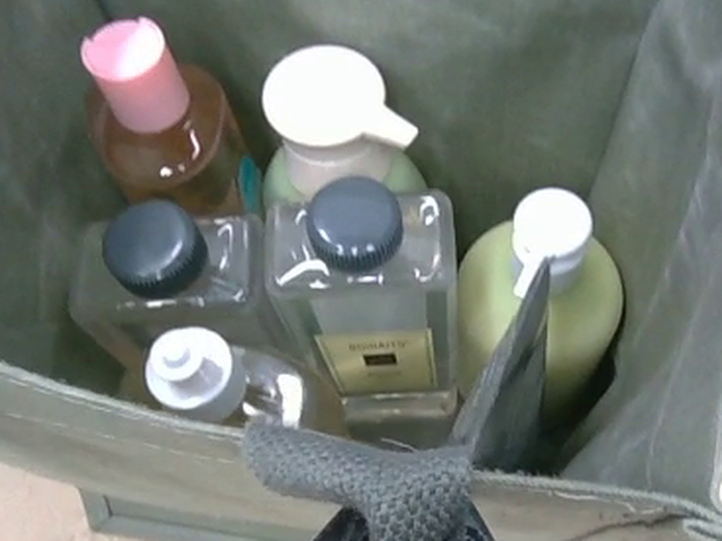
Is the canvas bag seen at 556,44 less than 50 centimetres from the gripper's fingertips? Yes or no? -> Yes.
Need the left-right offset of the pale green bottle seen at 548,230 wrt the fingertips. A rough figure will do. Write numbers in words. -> Five centimetres right.
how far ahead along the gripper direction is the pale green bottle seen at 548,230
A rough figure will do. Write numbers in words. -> Sixteen centimetres.
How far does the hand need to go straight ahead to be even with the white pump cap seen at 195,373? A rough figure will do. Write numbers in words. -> Nine centimetres.
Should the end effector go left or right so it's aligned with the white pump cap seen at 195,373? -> Left.
